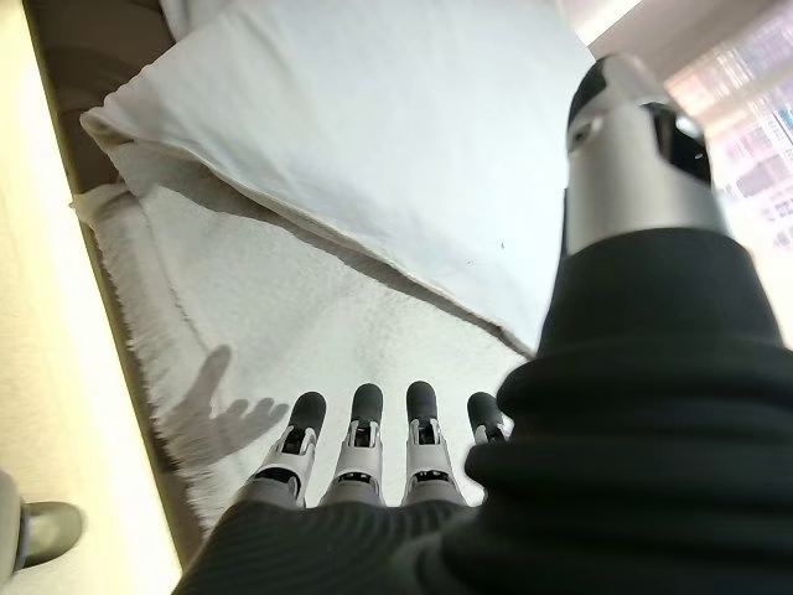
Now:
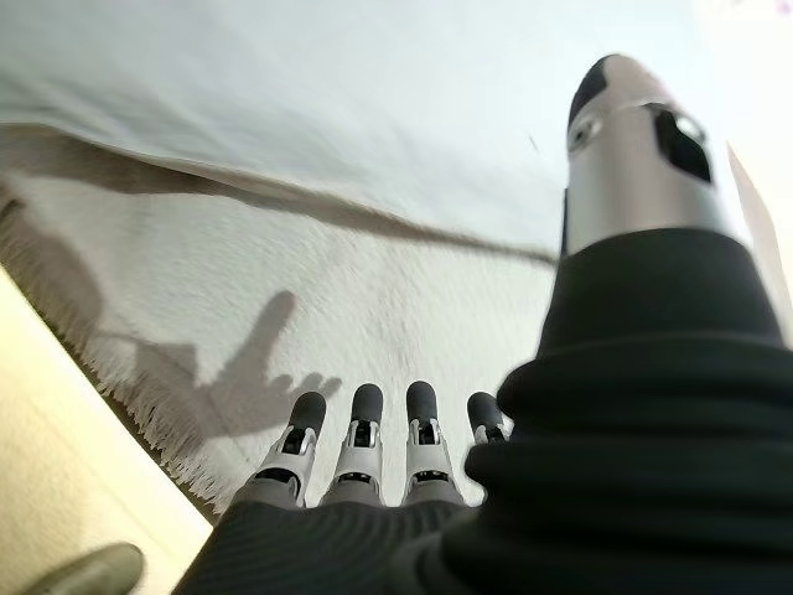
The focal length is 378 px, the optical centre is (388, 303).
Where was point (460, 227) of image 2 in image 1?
[441, 291]
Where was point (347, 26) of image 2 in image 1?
[396, 146]
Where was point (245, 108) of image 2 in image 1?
[317, 176]
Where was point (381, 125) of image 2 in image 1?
[402, 209]
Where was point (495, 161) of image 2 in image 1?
[474, 252]
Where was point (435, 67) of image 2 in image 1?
[446, 183]
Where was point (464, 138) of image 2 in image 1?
[456, 231]
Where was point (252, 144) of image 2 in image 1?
[313, 198]
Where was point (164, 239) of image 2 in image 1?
[227, 246]
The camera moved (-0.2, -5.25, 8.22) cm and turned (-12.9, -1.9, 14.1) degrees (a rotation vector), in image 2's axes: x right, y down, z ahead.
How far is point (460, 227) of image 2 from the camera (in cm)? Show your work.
In image 1: (441, 291)
Lens distortion: small
Without the rotation = (441, 291) rotated by (12.9, 1.9, -14.1) degrees = (441, 189)
Disparity in y = 189 - 227 = -38 px
Pixels from centre = 189 - 303 = -114 px
Depth = (focal length * move down - pixels from centre * move ahead) / disparity = (378 * (-5.25) - (-114) * 8.22) / (-38) = (-1984.5 - (-937.08)) / (-38) = -1047.42 / (-38) = 27.6 cm
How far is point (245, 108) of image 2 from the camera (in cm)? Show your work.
In image 1: (317, 176)
Lens distortion: small
Without the rotation = (317, 176) rotated by (12.9, 1.9, -14.1) degrees = (281, 97)
Disparity in x = 281 - 245 = 36 px
Pixels from centre = 281 - 388 = -107 px
Depth = (focal length * move right - pixels from centre * move ahead) / disparity = (378 * (-0.2) - (-107) * 8.22) / 36 = (-75.6 - (-879.54)) / 36 = 803.94 / 36 = 22.3 cm
